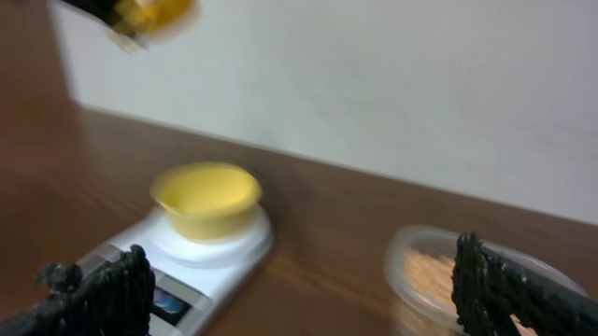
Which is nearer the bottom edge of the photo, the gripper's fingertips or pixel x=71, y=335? pixel x=71, y=335
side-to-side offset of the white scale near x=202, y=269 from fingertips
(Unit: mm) left: 104 millimeters
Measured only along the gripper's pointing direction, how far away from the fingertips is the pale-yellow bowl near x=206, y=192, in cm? roughly 29.2 centimeters
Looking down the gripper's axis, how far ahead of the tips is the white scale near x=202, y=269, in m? roughly 0.183 meters
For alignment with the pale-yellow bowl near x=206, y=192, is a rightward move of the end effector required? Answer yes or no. no
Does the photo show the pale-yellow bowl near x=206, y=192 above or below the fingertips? above
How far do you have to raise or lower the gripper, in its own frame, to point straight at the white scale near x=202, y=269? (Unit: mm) down: 170 millimeters
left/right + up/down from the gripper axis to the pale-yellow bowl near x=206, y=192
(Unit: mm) left: 125 millimeters; down: 135 millimeters
